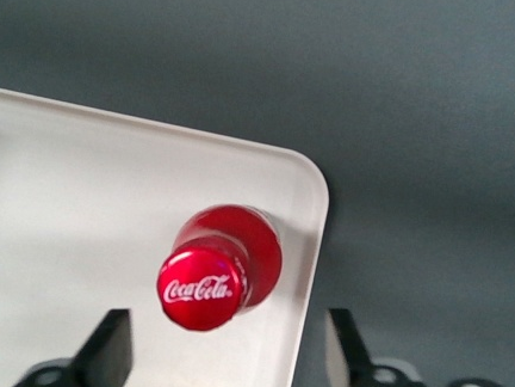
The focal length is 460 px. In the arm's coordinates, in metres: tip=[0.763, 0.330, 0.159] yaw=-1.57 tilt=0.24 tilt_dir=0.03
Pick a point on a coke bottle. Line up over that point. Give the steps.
Coke bottle: at (219, 270)
Going straight down, the gripper lands at: (223, 327)
Error right in the image ≈ 0.000 m
Error up in the image ≈ 0.021 m
Image right, in the arm's axes = (cos(yaw), sin(yaw)) = (cos(-1.57), sin(-1.57)) = (0.001, -1.000)
Image up, in the arm's axes = (-sin(yaw), cos(yaw)) = (1.000, 0.001)
Move = error right × image right + error up × image up = 0.000 × (0.001, -1.000) + 0.021 × (1.000, 0.001) = (0.021, 0.000) m
Target = tip + move = (0.763, 0.330) + (0.021, 0.000) = (0.784, 0.330) m
Distance to move = √(0.021² + 0.000²) = 0.021 m
Lined up before the move (within 0.02 m)? 0.021 ≥ 0.02, so no
